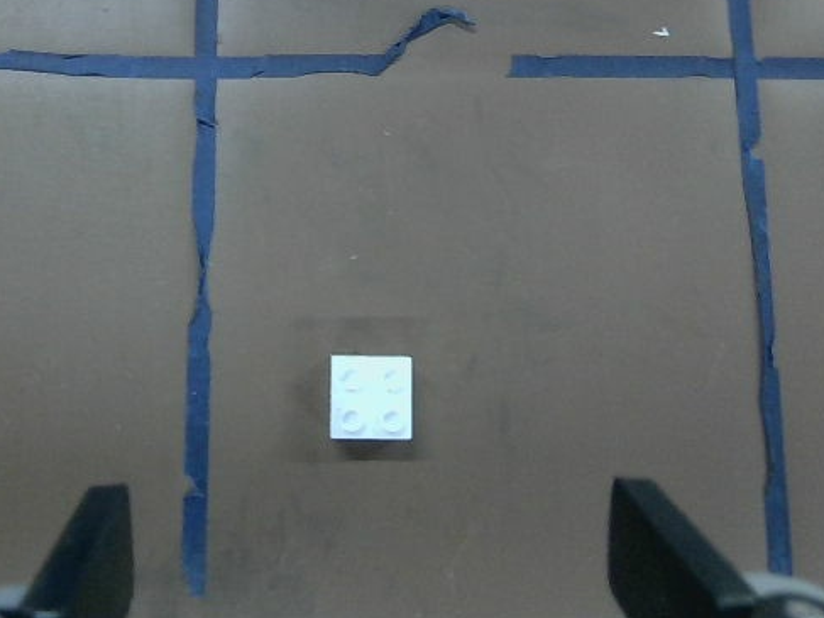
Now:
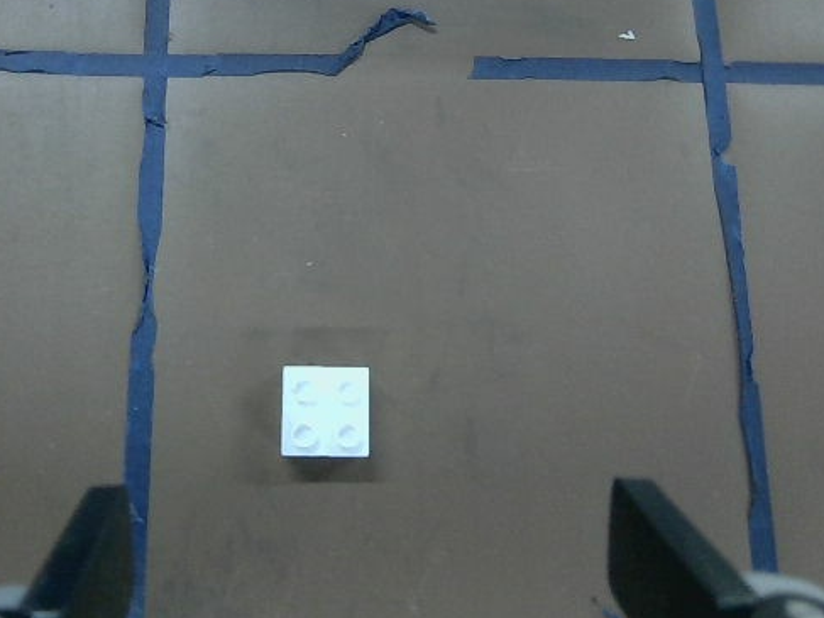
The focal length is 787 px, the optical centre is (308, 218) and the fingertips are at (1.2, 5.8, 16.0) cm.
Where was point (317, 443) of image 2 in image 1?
[364, 427]
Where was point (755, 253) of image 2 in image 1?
[780, 245]
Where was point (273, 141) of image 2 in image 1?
[319, 140]
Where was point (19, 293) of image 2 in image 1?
[84, 287]
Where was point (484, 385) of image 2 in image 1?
[519, 371]
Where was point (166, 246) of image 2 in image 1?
[219, 241]
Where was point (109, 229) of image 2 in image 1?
[166, 226]
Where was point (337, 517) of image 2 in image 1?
[381, 493]
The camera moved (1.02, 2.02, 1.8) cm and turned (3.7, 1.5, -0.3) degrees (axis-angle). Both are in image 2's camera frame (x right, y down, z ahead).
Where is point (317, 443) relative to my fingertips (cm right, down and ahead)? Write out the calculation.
In image 1: (364, 427)
Lens distortion: small
Corrected for the turn = (364, 427) rotated by (-3.7, -1.5, 0.3) degrees = (343, 482)
Shift in y = 482 - 443 = 39 px
Pixels from centre = 482 - 218 = 264 px
Depth = (focal length * move down - pixels from centre * move ahead) / shift = (787 * 2.02 - 264 * 1.8) / 39 = (1589.74 - 475.2) / 39 = 1114.54 / 39 = 28.6 cm
Right of the camera = (x - centre x) * depth / focal length = (317 - 308) * 28.6 / 787 = 0.3 cm
Down from the camera = (y - centre y) * depth / focal length = (443 - 218) * 28.6 / 787 = 8.2 cm
From the fingertips = (right, down, depth) - fingertips = (0.3, 8.2, 28.6) - (1.2, 5.8, 16.0) = (-0.9, 2.4, 12.6) cm
Would the fingertips close on that exact spot? no
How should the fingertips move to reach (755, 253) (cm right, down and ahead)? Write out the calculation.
In image 1: (780, 245)
Lens distortion: small
Corrected for the turn = (780, 245) rotated by (-3.7, -1.5, 0.3) degrees = (754, 298)
Shift in y = 298 - 253 = 45 px
Pixels from centre = 298 - 218 = 80 px
Depth = (focal length * move down - pixels from centre * move ahead) / shift = (787 * 2.02 - 80 * 1.8) / 45 = (1589.74 - 144) / 45 = 1445.74 / 45 = 32.1 cm
Right of the camera = (x - centre x) * depth / focal length = (755 - 308) * 32.1 / 787 = 18.2 cm
Down from the camera = (y - centre y) * depth / focal length = (253 - 218) * 32.1 / 787 = 1.4 cm
From the fingertips = (right, down, depth) - fingertips = (18.2, 1.4, 32.1) - (1.2, 5.8, 16.0) = (17.0, -4.4, 16.1) cm
Would the fingertips close on that exact spot? no
